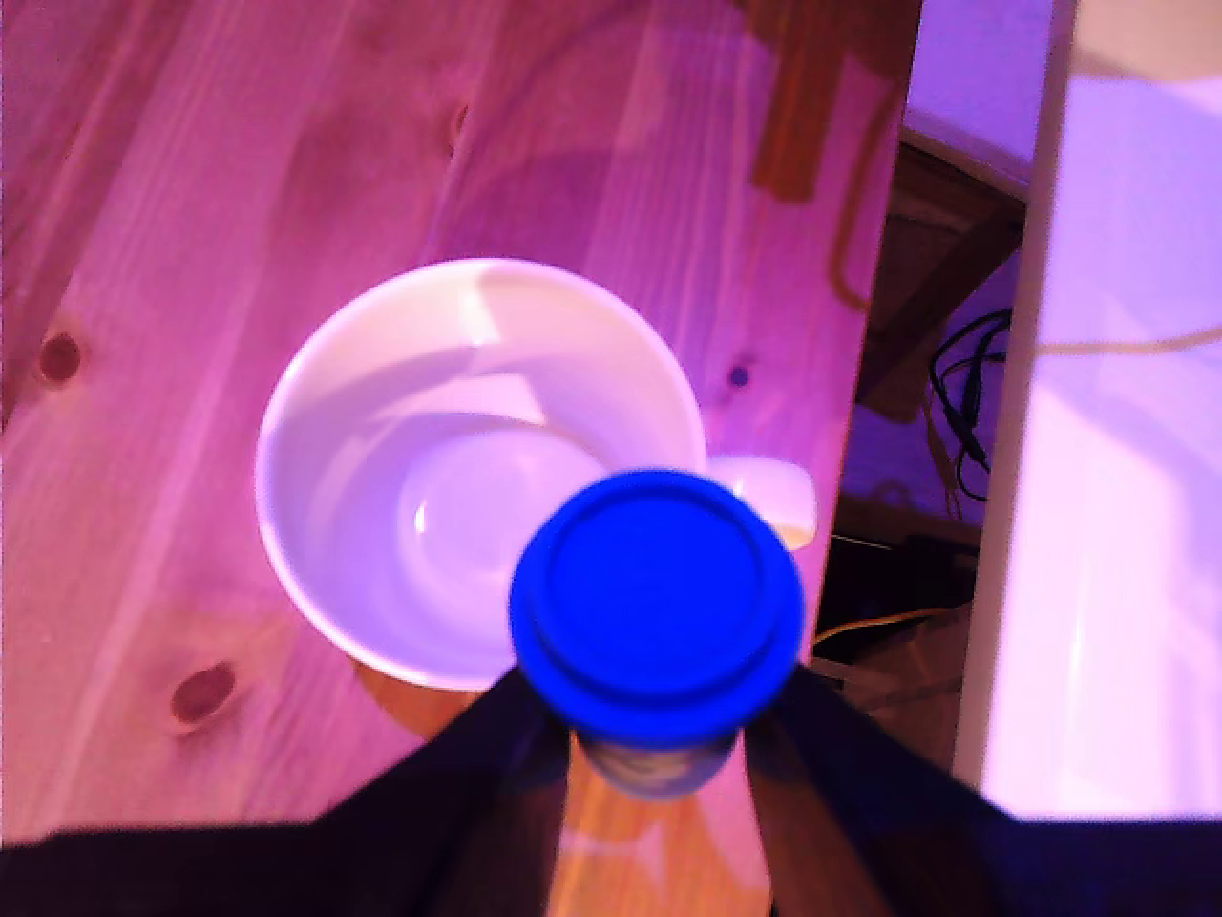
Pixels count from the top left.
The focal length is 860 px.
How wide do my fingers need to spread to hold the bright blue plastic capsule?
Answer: I'd put it at 2.7 cm.
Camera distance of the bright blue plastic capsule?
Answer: 8.3 cm.
